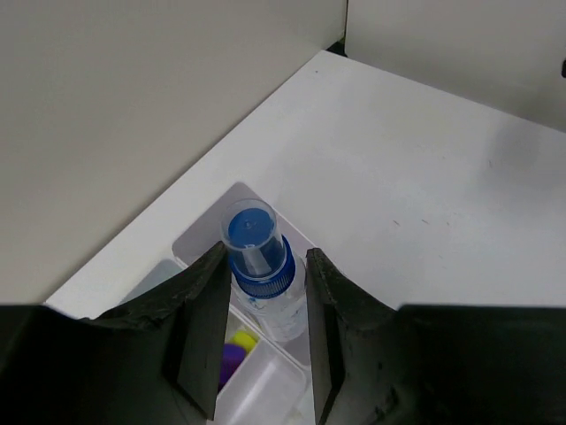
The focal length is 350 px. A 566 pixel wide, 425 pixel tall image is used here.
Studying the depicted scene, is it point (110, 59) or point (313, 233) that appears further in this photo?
point (313, 233)

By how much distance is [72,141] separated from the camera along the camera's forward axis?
13.81 inches

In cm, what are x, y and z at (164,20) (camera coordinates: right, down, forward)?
(-12.8, -20.9, 36.9)

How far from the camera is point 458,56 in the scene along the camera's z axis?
1.958ft

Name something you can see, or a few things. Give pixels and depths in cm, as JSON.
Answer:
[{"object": "blue cap", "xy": [255, 239], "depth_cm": 11.5}]

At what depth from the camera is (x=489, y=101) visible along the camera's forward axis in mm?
616

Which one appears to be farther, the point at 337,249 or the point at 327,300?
the point at 337,249

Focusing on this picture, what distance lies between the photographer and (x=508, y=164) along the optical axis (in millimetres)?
495

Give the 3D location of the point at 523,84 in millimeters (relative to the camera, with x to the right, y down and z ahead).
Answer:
(397, -216, 566)

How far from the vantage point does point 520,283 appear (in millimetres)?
396

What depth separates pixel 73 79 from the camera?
0.321 meters

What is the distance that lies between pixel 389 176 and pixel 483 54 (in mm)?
289

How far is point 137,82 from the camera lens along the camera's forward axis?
0.379 m

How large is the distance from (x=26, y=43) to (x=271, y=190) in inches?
11.98

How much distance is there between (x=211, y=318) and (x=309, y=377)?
0.729 feet

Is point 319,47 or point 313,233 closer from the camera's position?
point 313,233

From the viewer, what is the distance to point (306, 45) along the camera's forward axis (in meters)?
0.629

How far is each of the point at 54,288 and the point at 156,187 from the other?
177mm
